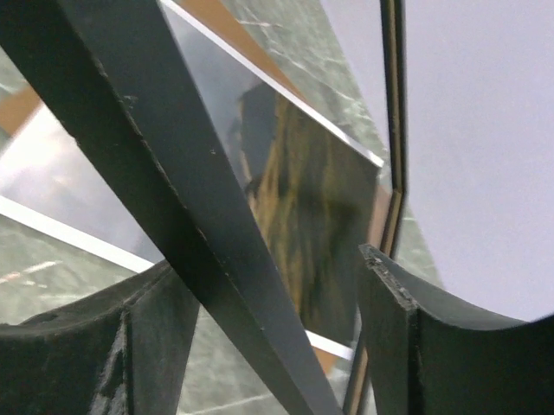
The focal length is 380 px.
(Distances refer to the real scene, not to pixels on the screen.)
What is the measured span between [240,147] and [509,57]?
14.21 inches

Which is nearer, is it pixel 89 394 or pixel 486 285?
pixel 89 394

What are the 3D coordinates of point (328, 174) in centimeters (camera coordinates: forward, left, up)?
(51.0, -7.0, 4.5)

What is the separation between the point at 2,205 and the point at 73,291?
0.084m

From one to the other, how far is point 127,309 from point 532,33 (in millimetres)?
545

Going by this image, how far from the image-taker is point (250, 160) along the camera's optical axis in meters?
0.441

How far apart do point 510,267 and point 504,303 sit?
2.34 inches

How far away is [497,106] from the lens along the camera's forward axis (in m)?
0.484

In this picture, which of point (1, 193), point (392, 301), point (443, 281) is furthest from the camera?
point (443, 281)

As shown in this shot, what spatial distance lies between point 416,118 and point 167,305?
0.547 metres

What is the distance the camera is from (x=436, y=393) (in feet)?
0.218

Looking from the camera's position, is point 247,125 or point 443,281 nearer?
point 247,125

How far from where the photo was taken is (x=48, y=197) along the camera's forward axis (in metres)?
0.310

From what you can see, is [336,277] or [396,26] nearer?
[396,26]

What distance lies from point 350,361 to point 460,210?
0.937 feet

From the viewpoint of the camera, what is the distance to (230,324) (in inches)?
4.70

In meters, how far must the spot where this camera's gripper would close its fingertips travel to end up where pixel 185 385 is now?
0.247

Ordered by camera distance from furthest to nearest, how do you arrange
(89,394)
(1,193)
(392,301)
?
1. (1,193)
2. (392,301)
3. (89,394)

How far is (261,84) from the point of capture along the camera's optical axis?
0.486 meters

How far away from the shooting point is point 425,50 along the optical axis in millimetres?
532

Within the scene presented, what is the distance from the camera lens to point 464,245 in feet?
1.857

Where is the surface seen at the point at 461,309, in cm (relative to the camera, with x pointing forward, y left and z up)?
(7.9, -4.0, -2.2)

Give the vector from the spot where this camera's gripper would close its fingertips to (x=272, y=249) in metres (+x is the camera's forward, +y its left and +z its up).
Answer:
(0.273, 0.007, -0.029)

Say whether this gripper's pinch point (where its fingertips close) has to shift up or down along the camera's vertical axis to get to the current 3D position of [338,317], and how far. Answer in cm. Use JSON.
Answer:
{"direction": "down", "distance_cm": 11.4}

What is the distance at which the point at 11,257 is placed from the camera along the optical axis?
291mm

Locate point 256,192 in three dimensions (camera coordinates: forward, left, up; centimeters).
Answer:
(43.2, 2.3, 1.7)

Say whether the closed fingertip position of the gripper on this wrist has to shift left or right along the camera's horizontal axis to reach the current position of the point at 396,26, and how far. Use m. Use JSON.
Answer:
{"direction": "right", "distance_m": 0.113}
